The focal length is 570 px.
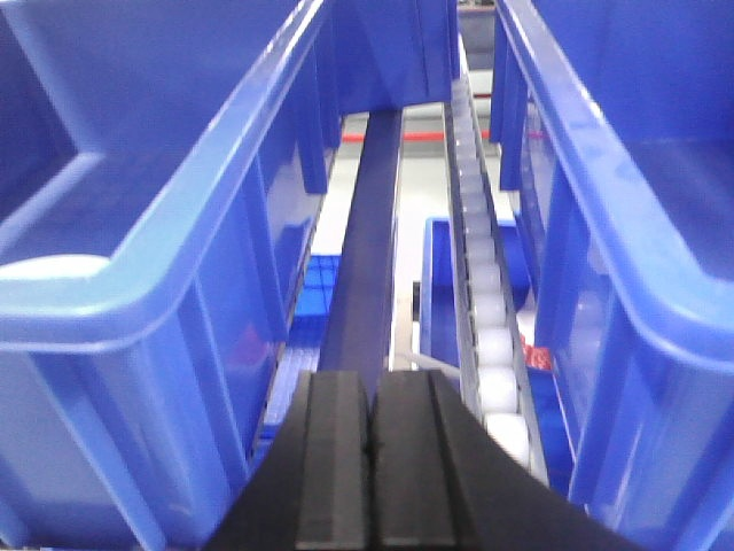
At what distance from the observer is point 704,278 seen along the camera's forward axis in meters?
0.148

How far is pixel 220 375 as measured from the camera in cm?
24.0

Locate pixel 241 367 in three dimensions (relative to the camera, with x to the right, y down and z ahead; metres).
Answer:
(-0.062, 0.056, 0.287)

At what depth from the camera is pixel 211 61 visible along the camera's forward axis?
56.3 cm

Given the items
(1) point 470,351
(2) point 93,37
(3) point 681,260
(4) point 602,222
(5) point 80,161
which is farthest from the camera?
(5) point 80,161

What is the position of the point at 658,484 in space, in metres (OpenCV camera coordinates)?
(0.103, 0.080, 0.201)

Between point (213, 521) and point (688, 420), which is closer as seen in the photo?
point (688, 420)

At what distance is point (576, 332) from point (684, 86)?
387mm

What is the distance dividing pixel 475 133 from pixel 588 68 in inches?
4.81

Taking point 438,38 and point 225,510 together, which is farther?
point 438,38

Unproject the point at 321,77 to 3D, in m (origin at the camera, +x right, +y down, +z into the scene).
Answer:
(-0.038, -0.161, 0.512)

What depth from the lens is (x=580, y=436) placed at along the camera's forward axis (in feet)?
0.788

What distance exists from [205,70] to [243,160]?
37.1 cm

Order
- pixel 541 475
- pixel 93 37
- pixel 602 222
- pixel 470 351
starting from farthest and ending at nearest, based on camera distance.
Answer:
pixel 93 37, pixel 470 351, pixel 541 475, pixel 602 222

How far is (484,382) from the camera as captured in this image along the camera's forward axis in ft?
1.164

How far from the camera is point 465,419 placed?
9.4cm

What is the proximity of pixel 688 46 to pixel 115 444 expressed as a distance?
22.24 inches

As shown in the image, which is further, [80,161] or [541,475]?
[80,161]

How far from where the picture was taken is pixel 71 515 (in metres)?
0.246

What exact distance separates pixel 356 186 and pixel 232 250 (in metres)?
0.270

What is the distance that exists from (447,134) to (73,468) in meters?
0.491

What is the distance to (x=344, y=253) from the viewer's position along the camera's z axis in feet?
1.427

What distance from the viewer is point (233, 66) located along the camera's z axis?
565 mm
